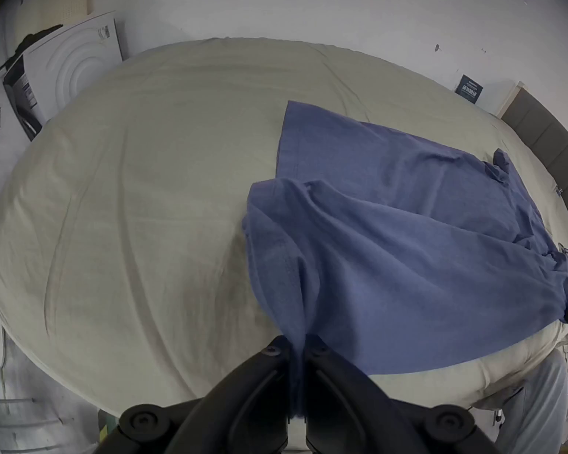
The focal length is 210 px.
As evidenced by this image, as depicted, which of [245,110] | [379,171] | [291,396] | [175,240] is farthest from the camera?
[245,110]

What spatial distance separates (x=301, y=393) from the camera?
0.077 m

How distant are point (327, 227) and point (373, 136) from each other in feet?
0.583

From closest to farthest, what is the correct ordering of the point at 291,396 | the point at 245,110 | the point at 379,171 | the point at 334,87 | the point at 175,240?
the point at 291,396, the point at 175,240, the point at 379,171, the point at 245,110, the point at 334,87

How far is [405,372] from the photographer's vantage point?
12.0 cm

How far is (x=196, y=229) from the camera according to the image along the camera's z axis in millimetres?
173

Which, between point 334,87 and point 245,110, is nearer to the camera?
point 245,110

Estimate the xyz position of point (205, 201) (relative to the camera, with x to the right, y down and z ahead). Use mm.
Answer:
(-73, -24, 188)

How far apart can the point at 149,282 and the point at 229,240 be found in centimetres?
7.8

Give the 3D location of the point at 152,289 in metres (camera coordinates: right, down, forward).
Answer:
(-0.107, 0.048, 0.143)

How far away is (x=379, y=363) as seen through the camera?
123 millimetres

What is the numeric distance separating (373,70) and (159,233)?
0.685 meters

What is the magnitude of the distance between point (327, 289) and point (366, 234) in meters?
0.063

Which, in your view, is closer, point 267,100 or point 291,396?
point 291,396

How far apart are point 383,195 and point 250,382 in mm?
203

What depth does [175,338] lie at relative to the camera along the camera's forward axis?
127 mm

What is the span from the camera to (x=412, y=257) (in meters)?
0.163

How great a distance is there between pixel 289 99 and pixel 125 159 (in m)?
0.252

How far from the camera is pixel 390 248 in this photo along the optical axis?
0.540ft

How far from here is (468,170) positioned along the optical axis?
0.821 feet

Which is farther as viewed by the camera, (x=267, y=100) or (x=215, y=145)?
(x=267, y=100)

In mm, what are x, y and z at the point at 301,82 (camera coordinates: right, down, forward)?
(28, -277, 341)

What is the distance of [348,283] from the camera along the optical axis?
13.9 centimetres
